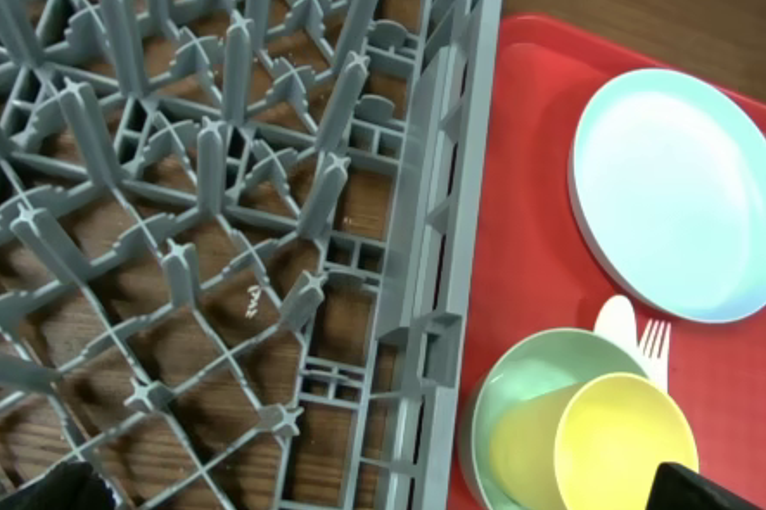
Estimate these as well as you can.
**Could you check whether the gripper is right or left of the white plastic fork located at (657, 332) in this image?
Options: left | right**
left

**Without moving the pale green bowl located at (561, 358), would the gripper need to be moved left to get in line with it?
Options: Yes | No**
No

